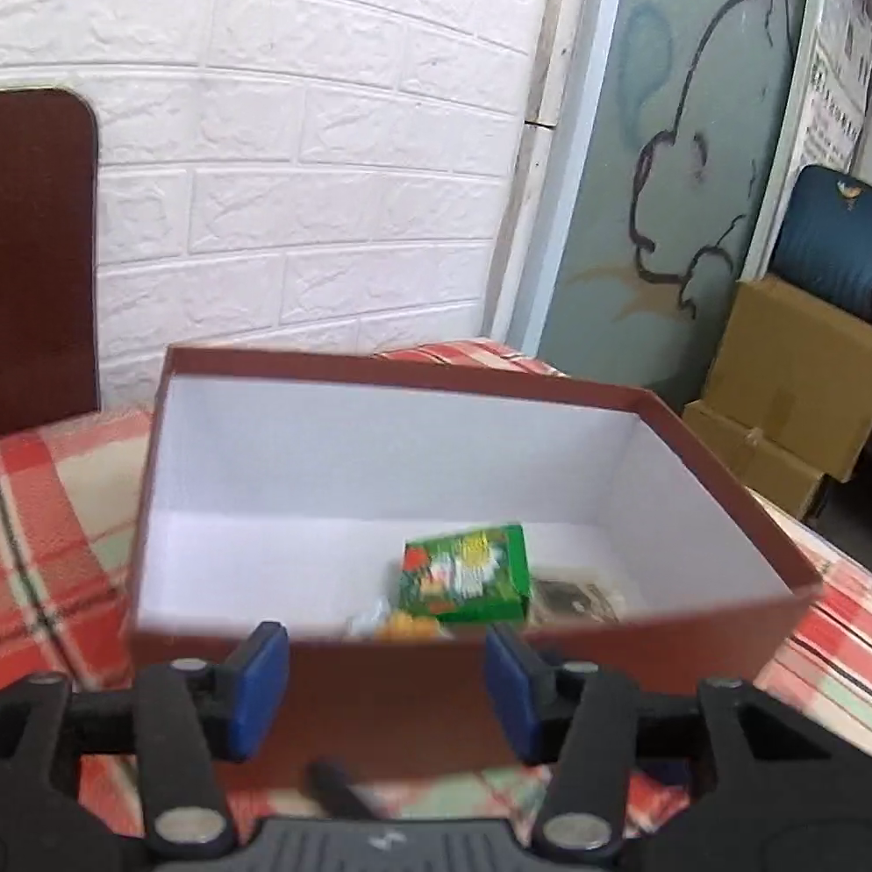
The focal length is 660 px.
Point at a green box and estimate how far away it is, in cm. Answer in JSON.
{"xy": [472, 575], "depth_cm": 29.4}
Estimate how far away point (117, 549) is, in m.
0.324
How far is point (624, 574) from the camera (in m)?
0.378
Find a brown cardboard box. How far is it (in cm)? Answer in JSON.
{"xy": [798, 369], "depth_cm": 105.8}
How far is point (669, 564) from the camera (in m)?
0.342
